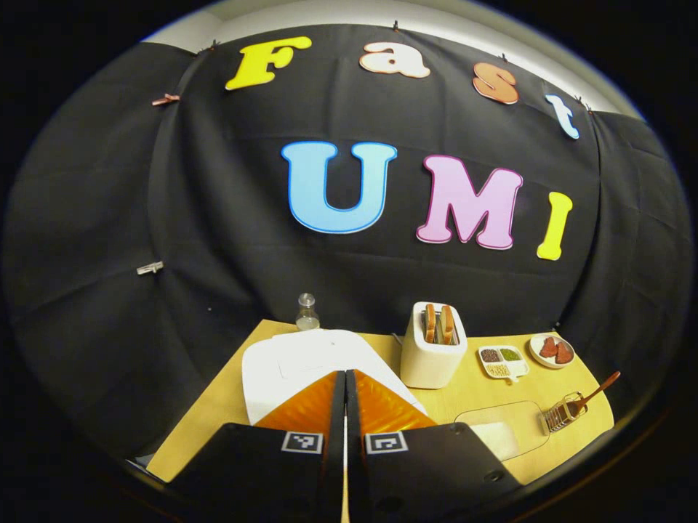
Question: I'd like to know which is nearer the camera: the surface at <398, 188> or the surface at <378, 293>.
Answer: Between the surface at <398, 188> and the surface at <378, 293>, the one more in the foreground is the surface at <398, 188>.

Question: I'd like to know which is nearer the camera: the surface at <519, 306> or the surface at <262, 99>.
Answer: Between the surface at <519, 306> and the surface at <262, 99>, the one more in the foreground is the surface at <262, 99>.

Question: I'd like to know which is nearer the camera: the surface at <438, 301> or the surface at <459, 147>.
Answer: Between the surface at <438, 301> and the surface at <459, 147>, the one more in the foreground is the surface at <459, 147>.

Question: I'd like the distance from the camera to the surface at <257, 293>.
Answer: The depth of the surface at <257, 293> is 71.1 cm.

